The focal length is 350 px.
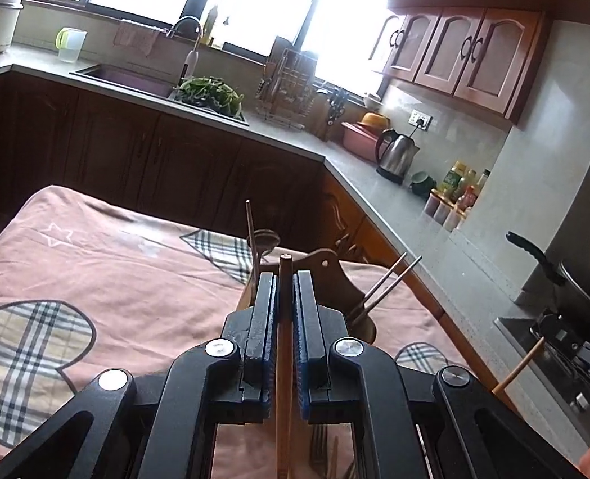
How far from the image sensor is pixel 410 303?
729mm

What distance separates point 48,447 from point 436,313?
826 millimetres

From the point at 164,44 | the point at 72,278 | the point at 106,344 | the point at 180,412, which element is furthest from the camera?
the point at 164,44

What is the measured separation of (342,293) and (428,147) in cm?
149.3

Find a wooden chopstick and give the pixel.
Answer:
(284, 387)

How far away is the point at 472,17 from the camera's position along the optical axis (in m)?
1.053

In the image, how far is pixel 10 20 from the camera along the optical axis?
2.879ft

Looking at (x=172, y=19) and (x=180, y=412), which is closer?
(x=180, y=412)

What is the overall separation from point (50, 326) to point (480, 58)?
142.8 centimetres

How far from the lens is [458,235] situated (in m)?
1.105

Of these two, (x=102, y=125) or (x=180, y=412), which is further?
(x=102, y=125)

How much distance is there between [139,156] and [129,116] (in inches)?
6.74

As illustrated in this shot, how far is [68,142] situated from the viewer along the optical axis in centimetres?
114.7

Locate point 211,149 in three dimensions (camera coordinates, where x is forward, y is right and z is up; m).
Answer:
(1.328, -0.333, 0.355)

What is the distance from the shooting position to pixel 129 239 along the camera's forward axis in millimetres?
531

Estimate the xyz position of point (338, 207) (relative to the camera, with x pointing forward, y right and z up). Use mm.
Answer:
(1276, 162, 118)

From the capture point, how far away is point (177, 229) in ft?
2.043

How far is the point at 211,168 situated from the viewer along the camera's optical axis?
1371 mm
